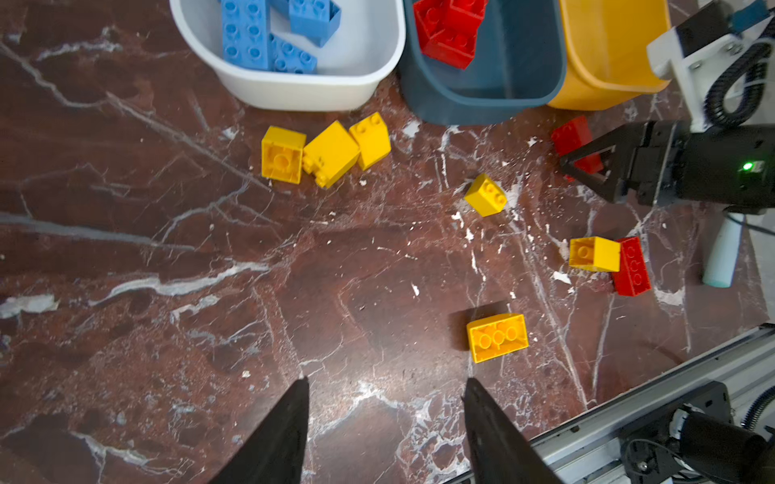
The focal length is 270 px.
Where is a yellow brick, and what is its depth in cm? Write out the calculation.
Location: (332, 152)
Edges: (315, 138), (344, 172)
Apparent size = sqrt((344 - 315)^2 + (172 - 138)^2) = 45 px
Physical size: about 3.6 cm
Distance from the camera = focal length * physical size / apparent size = 270 * 3.6 / 45 = 21.6 cm
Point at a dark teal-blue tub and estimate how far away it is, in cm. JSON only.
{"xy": [512, 78], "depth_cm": 31.8}
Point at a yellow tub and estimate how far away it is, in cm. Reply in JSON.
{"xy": [612, 29], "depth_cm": 36.4}
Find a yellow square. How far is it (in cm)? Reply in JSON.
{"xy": [595, 253], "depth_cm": 30.4}
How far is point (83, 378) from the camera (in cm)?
19.8
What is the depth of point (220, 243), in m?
0.230
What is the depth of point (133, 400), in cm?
20.5
